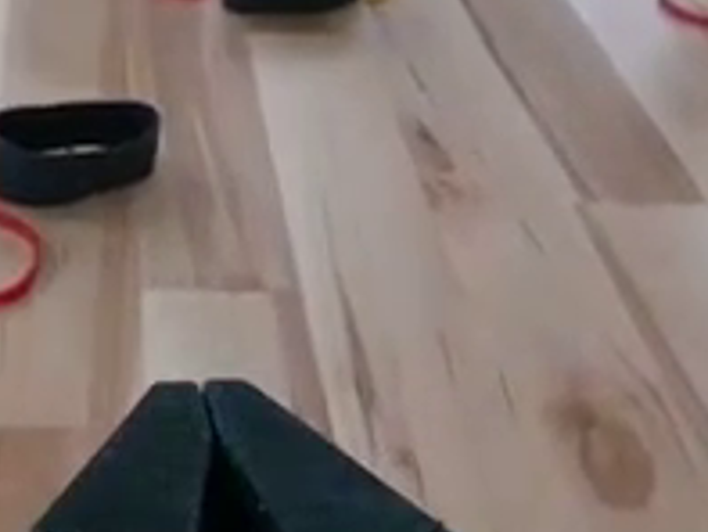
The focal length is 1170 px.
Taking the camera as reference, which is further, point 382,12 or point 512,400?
point 382,12

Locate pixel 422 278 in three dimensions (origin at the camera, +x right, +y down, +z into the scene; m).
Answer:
(0.017, 0.003, 0.335)

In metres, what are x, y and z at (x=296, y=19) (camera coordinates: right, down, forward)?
(-0.023, -0.093, 0.441)

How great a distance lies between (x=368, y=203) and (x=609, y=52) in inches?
5.62

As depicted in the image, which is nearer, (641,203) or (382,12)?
(641,203)

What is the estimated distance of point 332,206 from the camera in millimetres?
354

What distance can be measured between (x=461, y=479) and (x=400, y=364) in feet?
0.125

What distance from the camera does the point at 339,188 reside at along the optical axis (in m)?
0.361

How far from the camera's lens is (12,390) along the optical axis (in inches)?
10.82

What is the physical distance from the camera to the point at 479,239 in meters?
0.352

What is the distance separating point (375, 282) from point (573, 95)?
0.441 feet

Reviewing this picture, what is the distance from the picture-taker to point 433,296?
1.077 feet

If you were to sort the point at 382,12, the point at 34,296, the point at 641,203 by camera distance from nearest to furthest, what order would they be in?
the point at 34,296, the point at 641,203, the point at 382,12

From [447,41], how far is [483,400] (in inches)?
7.25

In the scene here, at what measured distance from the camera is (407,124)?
0.397 meters

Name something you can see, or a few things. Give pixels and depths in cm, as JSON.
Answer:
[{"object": "table", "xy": [458, 264], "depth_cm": 34.1}]

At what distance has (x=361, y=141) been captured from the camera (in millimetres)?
383

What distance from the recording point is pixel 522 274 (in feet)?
1.121
